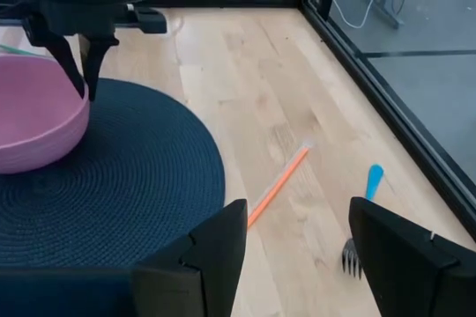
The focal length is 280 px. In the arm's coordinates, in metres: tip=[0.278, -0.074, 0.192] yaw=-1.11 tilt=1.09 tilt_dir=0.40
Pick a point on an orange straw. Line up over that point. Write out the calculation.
Orange straw: at (278, 186)
Going straight down, the gripper lands: below the image
Gap right in the image ≈ 0.020 m
Gap up in the image ≈ 0.153 m
Image right, in the arm's axes = (cos(yaw), sin(yaw)) = (cos(-1.11), sin(-1.11)) = (0.445, -0.896)
Image up, in the arm's axes = (-sin(yaw), cos(yaw)) = (0.896, 0.445)
Move = gap right * image right + gap up * image up = 0.020 * (0.445, -0.896) + 0.153 * (0.896, 0.445) = (0.146, 0.050) m
New position = tip + move = (0.278, -0.074) + (0.146, 0.050) = (0.424, -0.024) m
Length of the move = sqrt(0.146^2 + 0.050^2) = 0.154 m
Lined up before moving (within 0.02 m)? 0.154 >= 0.02, so no
